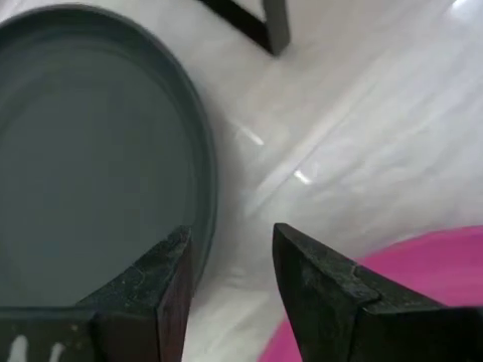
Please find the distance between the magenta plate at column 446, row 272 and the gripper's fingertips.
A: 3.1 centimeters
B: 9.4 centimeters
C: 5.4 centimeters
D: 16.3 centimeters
B: 9.4 centimeters
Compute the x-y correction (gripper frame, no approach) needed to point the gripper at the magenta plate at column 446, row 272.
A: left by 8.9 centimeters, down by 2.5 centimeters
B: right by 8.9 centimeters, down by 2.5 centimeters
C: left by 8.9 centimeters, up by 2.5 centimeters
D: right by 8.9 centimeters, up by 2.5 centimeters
B: right by 8.9 centimeters, down by 2.5 centimeters
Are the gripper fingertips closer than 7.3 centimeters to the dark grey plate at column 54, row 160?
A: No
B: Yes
A: No
